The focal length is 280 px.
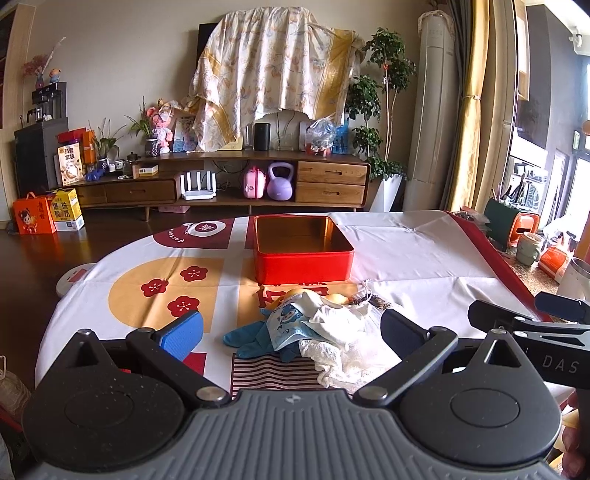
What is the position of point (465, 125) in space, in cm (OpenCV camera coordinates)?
(117.8, -81.4, 147.2)

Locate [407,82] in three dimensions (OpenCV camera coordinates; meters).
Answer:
(0.841, -1.184, 1.623)

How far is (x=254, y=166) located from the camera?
72.69 inches

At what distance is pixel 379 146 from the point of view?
191.8cm

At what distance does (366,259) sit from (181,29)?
6.913 ft

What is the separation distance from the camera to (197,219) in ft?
6.26

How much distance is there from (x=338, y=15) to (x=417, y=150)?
121.6 cm

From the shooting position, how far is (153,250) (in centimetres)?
56.9

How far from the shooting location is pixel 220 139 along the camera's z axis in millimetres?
1846

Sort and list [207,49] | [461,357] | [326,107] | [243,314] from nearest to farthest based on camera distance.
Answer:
[461,357]
[243,314]
[207,49]
[326,107]

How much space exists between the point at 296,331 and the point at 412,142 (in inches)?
79.52

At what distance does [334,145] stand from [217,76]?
101.9cm

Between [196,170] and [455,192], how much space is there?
6.041ft

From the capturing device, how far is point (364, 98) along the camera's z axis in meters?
1.64

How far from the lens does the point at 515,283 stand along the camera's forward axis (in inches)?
19.50

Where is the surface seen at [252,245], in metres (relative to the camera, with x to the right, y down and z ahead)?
(-0.088, 0.000, 0.622)

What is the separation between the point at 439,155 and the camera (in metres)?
1.72

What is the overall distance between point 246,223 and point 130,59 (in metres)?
1.96

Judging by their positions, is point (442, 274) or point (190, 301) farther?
point (442, 274)

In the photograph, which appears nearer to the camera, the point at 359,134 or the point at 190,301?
the point at 190,301

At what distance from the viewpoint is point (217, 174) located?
2.04 metres

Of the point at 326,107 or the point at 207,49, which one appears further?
the point at 326,107

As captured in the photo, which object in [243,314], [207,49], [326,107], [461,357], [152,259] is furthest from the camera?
[326,107]
